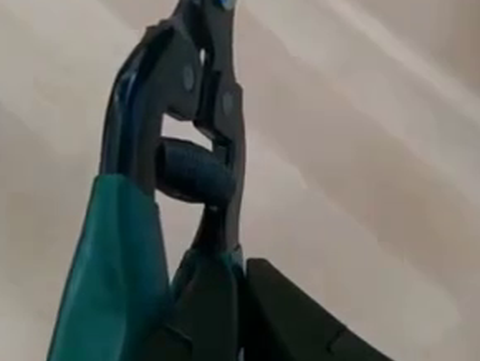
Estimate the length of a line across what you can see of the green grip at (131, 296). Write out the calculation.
Physical span ≈ 1.6 cm
Endpoints: (68, 281), (169, 306)
Span in the image = √((169 - 68)² + (306 - 281)²) = 104 px
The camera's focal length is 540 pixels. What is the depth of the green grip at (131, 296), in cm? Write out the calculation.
Distance from the camera = focal length · physical span / span in the image = 540 · 1.6 / 104 = 8.3 cm
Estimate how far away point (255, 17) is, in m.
0.327
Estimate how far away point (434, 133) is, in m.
0.302
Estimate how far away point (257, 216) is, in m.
0.326
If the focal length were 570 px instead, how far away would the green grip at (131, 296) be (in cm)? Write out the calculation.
Distance from the camera = focal length · physical span / span in the image = 570 · 1.6 / 104 = 8.8 cm
